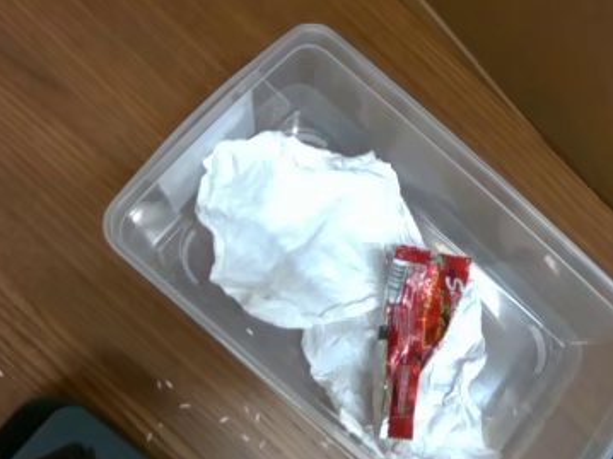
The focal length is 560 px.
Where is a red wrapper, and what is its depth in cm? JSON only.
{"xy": [427, 275], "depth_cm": 40.1}
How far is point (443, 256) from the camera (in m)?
0.41
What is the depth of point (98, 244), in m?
0.39
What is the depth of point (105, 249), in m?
0.39
